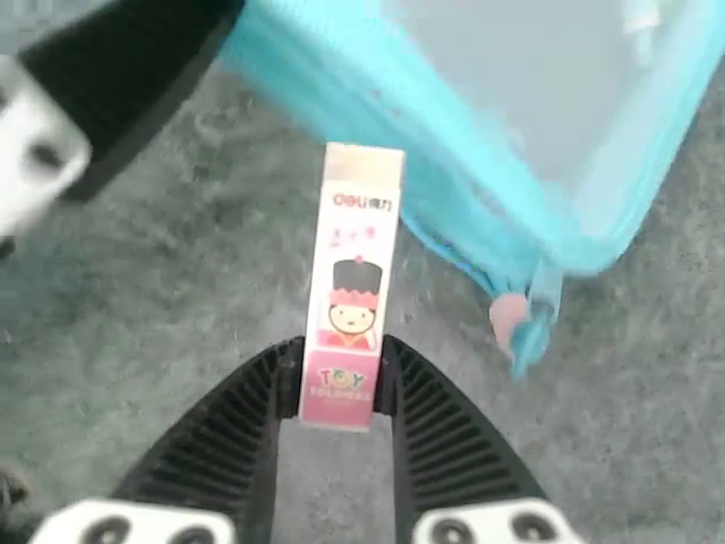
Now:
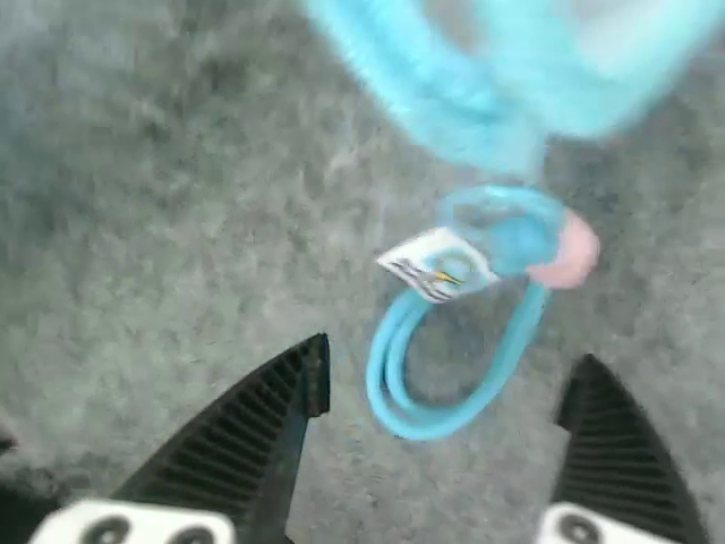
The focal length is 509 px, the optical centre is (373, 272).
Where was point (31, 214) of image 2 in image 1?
[58, 307]
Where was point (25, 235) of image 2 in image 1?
[51, 322]
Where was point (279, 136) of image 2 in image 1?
[265, 258]
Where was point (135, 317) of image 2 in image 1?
[135, 393]
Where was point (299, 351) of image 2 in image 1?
on the gripper
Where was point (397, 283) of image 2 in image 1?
hidden
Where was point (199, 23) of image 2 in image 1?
[210, 171]
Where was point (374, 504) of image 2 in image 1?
out of view
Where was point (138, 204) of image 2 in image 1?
[147, 304]
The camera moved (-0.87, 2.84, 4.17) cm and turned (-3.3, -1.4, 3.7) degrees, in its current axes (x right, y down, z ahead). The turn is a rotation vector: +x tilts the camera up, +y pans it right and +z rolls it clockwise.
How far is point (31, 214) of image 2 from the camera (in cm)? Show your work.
Match in image 1: (58, 307)
Lens distortion: small
With the camera's turn undone = (58, 307) rotated by (3.3, 1.4, -3.7) degrees = (78, 297)
Disparity in y = 297 - 214 = 83 px
Pixels from centre = 297 - 272 = 25 px
Depth = (focal length * move down - pixels from centre * move ahead) / disparity = (509 * 2.84 - 25 * 4.17) / 83 = (1445.56 - 104.25) / 83 = 1341.31 / 83 = 16.2 cm
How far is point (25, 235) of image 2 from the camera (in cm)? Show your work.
Match in image 1: (51, 322)
Lens distortion: small
With the camera's turn undone = (51, 322) rotated by (3.3, 1.4, -3.7) degrees = (73, 312)
Disparity in y = 312 - 235 = 77 px
Pixels from centre = 312 - 272 = 40 px
Depth = (focal length * move down - pixels from centre * move ahead) / disparity = (509 * 2.84 - 40 * 4.17) / 77 = (1445.56 - 166.8) / 77 = 1278.76 / 77 = 16.6 cm
